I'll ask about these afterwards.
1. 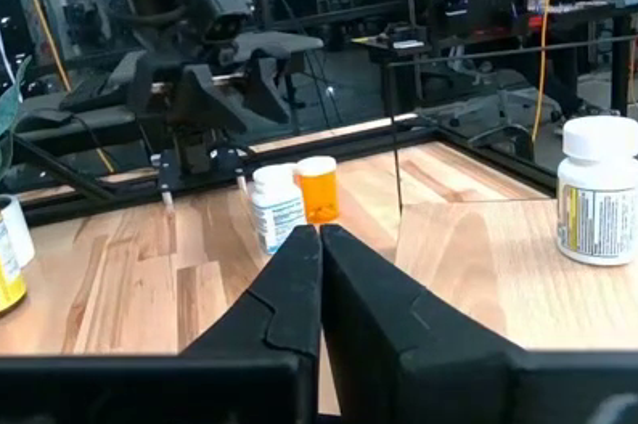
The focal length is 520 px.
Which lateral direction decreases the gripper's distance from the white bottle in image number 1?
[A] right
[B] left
[A]
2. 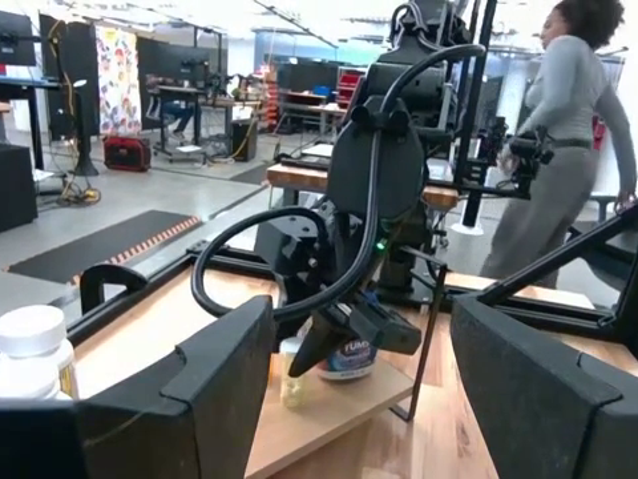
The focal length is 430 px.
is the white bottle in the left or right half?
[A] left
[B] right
[A]
